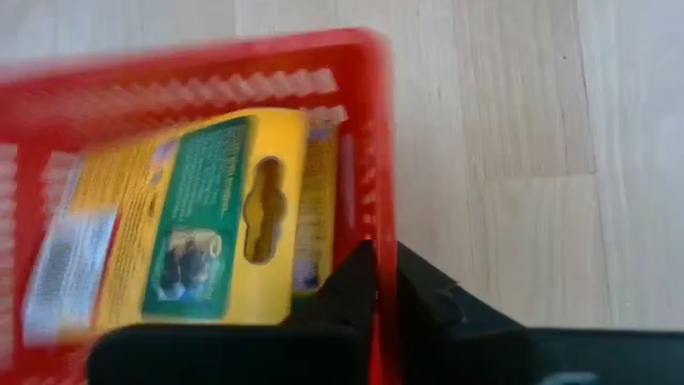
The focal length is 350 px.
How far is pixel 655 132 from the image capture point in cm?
12.6

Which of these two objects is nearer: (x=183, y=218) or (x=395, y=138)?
(x=183, y=218)

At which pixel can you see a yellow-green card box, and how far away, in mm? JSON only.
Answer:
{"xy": [203, 224], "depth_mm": 104}

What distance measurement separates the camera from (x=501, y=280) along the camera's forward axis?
5.22 inches

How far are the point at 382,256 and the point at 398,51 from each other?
9.3cm

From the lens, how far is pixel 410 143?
0.458 ft

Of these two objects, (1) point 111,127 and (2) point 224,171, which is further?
(1) point 111,127

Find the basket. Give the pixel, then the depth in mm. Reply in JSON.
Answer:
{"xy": [382, 231], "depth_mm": 91}

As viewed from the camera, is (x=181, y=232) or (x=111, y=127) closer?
(x=181, y=232)

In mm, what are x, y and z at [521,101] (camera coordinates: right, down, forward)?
(68, -37, 134)

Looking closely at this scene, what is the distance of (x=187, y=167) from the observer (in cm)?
11.5

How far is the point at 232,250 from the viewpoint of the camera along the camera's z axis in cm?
9.8

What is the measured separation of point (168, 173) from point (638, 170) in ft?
0.555

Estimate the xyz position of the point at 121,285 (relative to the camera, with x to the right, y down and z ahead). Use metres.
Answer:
(-0.073, 0.029, 0.111)

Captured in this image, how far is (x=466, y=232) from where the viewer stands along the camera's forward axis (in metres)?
0.135

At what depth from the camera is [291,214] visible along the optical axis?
0.101 m

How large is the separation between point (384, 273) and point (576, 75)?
112 millimetres

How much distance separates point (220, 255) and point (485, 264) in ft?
0.319

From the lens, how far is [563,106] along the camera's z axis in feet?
0.431
